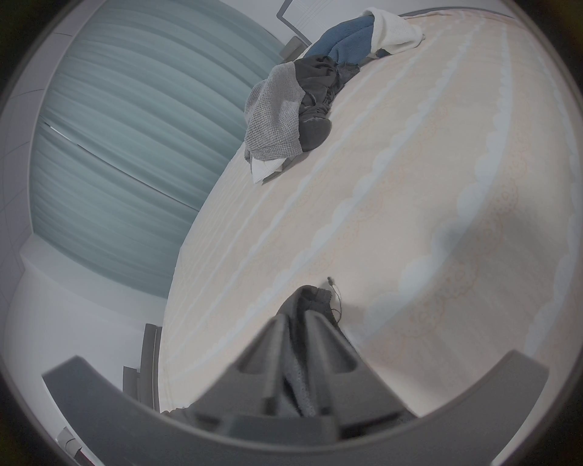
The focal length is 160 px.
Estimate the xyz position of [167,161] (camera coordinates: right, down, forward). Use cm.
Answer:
(-106.8, -62.4, 107.0)

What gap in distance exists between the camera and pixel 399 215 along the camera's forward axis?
0.093 meters

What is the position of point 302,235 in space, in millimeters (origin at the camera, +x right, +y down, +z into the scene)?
(12, 2, 154)

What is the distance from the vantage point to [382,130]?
129 millimetres

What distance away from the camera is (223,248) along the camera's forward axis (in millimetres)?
310

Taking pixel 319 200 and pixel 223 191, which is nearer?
pixel 319 200

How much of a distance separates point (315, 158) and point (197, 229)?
76.9 centimetres

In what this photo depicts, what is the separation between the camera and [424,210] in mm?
80

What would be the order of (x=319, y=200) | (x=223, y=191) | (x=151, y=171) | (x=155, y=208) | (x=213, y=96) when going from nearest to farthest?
(x=319, y=200)
(x=223, y=191)
(x=213, y=96)
(x=151, y=171)
(x=155, y=208)

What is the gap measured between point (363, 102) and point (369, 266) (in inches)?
8.86

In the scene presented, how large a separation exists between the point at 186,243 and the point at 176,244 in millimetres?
793

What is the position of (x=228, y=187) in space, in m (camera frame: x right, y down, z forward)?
(-0.240, -0.179, 0.565)

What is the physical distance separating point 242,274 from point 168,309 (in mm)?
837

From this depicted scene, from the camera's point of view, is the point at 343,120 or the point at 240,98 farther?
the point at 240,98

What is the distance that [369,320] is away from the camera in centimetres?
8.1

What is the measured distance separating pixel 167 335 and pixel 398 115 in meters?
0.957

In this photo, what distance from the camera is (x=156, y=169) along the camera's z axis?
1.059 m

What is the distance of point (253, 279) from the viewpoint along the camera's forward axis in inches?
7.32

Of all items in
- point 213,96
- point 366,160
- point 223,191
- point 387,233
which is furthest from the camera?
point 213,96

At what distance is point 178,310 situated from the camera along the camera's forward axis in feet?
1.529

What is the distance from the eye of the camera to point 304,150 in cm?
21.4

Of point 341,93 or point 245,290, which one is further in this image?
point 341,93

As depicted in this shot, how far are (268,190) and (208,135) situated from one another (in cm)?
130.2
